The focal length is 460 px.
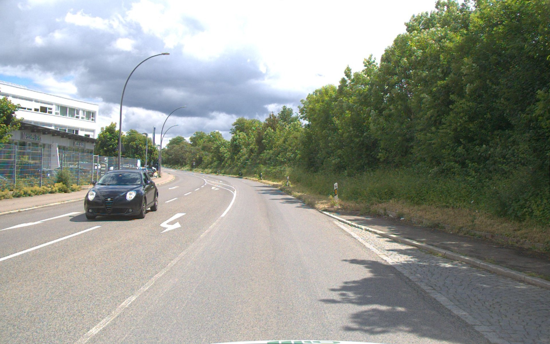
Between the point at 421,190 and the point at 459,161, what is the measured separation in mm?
1574

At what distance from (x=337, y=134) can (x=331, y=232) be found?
1859 centimetres

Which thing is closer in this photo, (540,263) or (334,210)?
(540,263)

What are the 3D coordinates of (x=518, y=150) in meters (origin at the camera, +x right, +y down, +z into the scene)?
(6.02, -0.46, 11.62)

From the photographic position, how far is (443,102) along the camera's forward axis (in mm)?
16503

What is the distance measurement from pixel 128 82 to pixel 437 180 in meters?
26.8

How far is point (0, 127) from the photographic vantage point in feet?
69.9

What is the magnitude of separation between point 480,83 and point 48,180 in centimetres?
2128

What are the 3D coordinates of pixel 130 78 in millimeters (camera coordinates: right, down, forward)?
(-11485, -6695, 35679)

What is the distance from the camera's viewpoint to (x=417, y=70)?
19.1 meters

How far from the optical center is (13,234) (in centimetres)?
1068

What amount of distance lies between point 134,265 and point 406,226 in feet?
26.4

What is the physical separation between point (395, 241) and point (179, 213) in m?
8.27

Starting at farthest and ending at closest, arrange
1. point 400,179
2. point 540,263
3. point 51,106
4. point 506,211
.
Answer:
1. point 51,106
2. point 400,179
3. point 506,211
4. point 540,263

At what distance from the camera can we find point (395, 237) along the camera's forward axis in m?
11.0

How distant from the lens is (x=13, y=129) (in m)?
22.6

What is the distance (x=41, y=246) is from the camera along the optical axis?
894cm

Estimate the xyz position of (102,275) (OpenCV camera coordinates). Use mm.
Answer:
(-2541, 1451, 6632)

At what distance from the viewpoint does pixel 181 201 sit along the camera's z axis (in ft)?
69.7

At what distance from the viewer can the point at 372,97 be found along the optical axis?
910 inches

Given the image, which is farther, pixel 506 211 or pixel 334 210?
pixel 334 210

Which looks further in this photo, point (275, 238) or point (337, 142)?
point (337, 142)

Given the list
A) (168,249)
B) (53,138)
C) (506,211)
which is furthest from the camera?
(53,138)
